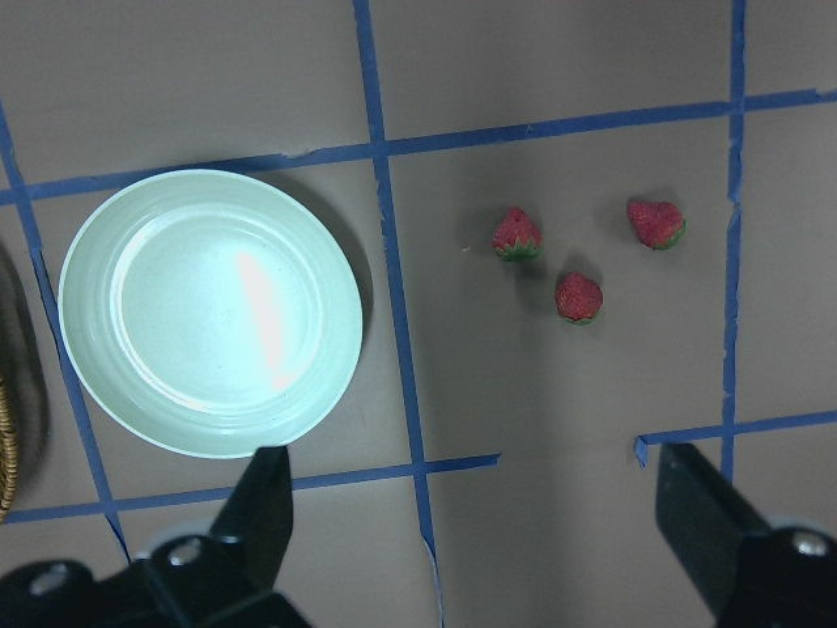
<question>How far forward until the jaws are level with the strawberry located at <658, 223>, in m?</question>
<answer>0.255 m.</answer>
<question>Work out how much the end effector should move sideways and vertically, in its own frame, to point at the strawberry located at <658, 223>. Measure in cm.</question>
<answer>13.1 cm to the right, then 4.5 cm up.</answer>
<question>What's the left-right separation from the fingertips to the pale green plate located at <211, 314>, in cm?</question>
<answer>16.7 cm to the left.</answer>
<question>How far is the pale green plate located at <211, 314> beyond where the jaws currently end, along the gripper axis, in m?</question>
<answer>0.260 m.</answer>
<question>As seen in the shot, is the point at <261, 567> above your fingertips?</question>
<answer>No.</answer>
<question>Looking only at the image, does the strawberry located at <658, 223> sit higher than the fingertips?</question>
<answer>Yes.</answer>
